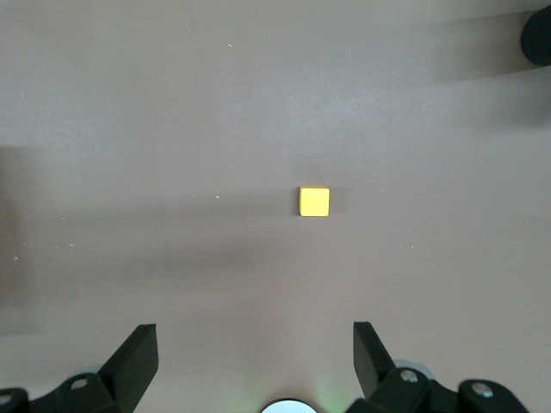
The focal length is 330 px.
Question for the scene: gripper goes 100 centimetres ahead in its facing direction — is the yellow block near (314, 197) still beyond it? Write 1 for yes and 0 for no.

0

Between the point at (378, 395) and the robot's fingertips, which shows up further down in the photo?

In the photo, the point at (378, 395) appears further down.

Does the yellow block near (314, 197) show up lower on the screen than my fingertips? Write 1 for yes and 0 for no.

0.

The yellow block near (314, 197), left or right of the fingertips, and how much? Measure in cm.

Just about 8.1 centimetres to the right.

